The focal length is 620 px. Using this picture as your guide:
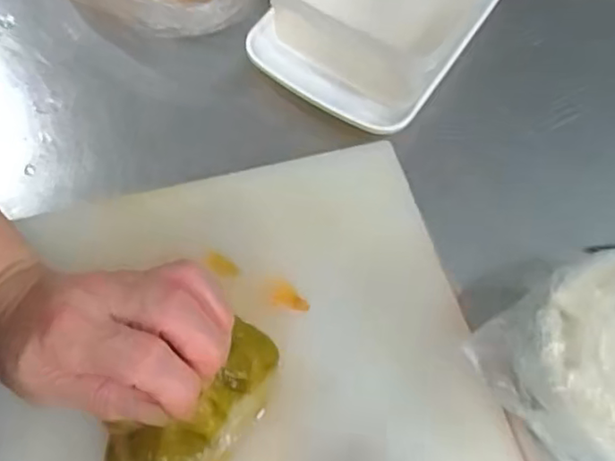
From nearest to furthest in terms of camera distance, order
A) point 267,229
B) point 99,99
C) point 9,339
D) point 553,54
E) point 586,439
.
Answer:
point 9,339 < point 586,439 < point 267,229 < point 99,99 < point 553,54

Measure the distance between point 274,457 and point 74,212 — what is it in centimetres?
18.6

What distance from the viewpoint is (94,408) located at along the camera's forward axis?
0.907 ft

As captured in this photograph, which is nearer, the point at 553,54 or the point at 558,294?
the point at 558,294

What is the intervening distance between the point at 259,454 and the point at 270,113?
0.766ft

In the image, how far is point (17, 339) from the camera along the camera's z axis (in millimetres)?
265

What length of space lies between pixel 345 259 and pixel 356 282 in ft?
0.05

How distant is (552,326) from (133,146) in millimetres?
289

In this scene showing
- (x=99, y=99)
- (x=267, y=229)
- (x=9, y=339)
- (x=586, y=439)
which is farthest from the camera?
(x=99, y=99)

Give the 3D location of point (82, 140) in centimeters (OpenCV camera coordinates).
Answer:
(-16.4, -6.5, 43.0)

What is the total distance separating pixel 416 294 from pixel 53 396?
8.10 inches

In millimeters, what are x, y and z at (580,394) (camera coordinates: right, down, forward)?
(128, 77, 324)

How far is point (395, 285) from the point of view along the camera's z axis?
37.3cm

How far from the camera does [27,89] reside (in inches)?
16.80

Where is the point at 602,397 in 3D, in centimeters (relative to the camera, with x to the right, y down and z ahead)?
(13.9, 7.9, 32.7)

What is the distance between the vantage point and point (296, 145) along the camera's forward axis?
44.3cm

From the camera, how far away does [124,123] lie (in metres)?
0.44

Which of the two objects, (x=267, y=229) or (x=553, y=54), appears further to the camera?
(x=553, y=54)

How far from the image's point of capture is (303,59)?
1.510 ft

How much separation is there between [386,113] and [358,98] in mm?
25

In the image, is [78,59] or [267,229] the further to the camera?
[78,59]

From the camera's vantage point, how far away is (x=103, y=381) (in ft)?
0.89

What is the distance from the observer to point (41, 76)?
43.2 cm
